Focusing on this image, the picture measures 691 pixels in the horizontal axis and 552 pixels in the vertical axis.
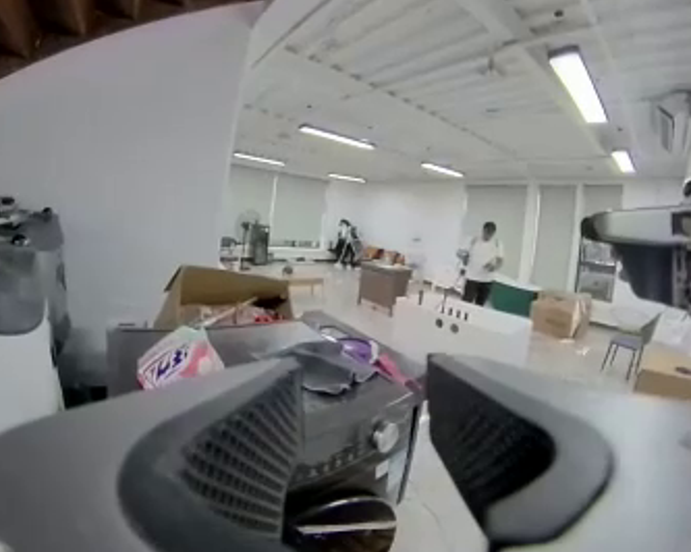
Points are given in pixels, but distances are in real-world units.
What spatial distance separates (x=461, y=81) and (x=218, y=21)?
2.11 m

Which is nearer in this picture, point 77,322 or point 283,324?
point 283,324

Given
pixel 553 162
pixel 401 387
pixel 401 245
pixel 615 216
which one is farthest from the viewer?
pixel 401 245

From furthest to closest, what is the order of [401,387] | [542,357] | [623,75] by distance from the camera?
[542,357] > [623,75] > [401,387]

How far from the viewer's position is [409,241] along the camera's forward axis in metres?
5.89

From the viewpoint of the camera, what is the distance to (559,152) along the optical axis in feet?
12.29

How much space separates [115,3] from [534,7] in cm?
228.6

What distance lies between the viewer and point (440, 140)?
4.12m

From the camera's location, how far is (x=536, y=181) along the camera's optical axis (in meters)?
4.78

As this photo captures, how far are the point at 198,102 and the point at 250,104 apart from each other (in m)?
2.57

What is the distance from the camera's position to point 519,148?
3916 mm

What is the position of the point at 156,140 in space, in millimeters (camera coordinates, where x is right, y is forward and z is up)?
(-990, 1378, 661)

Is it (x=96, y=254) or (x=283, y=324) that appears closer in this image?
(x=283, y=324)

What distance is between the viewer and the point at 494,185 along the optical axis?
525.9cm

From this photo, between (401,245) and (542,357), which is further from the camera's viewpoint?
(401,245)

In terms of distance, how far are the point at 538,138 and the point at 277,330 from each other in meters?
4.10

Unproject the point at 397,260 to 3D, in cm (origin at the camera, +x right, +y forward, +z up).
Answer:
(99.6, 598.5, 28.6)

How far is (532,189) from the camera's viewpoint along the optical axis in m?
4.82

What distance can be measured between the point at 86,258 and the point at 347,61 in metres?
2.44

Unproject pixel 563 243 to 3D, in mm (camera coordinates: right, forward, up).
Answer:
(3762, 4730, 423)

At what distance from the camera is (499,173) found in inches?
192.10

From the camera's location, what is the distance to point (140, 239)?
147.8cm

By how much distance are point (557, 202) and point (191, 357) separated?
593.2 centimetres
